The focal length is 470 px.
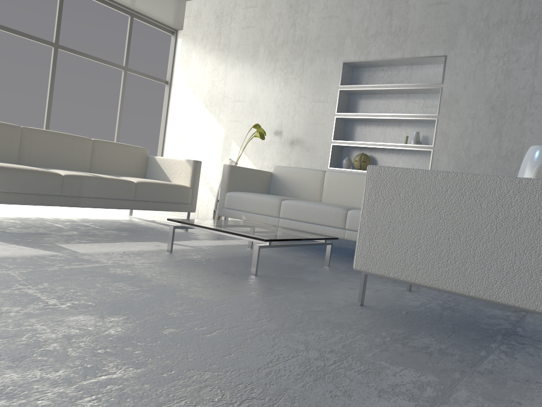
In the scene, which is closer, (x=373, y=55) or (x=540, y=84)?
(x=540, y=84)

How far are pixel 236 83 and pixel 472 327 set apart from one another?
3.83m

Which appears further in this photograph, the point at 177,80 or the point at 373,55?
the point at 177,80

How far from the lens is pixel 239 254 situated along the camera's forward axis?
118 inches

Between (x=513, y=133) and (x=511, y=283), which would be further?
(x=513, y=133)

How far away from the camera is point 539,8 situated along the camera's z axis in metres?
3.38

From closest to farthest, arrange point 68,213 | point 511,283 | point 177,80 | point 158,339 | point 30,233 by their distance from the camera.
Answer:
point 158,339
point 511,283
point 30,233
point 68,213
point 177,80

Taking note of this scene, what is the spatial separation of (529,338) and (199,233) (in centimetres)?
255

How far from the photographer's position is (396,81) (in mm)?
4214

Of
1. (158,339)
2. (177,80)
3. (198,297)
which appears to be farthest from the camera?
(177,80)

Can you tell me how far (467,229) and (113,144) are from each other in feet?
10.1

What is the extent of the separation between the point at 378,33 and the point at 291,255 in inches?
86.0

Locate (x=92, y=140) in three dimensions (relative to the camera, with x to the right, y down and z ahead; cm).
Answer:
(-144, -51, 381)

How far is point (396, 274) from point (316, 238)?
93cm

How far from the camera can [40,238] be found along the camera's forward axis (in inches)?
104

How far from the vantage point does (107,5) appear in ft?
19.2

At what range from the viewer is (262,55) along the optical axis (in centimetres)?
485

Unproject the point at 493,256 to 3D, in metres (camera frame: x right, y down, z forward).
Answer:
(0.77, 0.18, 1.63)

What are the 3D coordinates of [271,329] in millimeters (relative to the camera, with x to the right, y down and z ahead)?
(1, 403, 1506)

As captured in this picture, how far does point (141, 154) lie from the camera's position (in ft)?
13.7

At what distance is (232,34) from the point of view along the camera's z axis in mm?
5109

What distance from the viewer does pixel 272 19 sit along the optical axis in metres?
4.80

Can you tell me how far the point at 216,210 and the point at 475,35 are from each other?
2.63 metres
